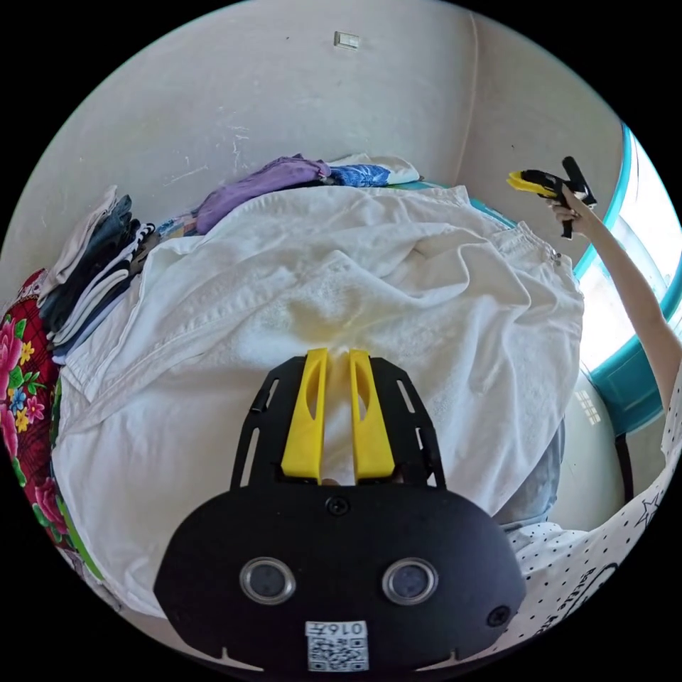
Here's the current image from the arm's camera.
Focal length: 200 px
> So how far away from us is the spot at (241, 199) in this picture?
Its depth is about 44.1 cm.
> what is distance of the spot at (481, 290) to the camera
The camera is 24.6 cm from the spot at (481, 290).
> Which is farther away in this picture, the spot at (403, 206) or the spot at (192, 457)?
The spot at (403, 206), it's more distant.
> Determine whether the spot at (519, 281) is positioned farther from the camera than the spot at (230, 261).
No.
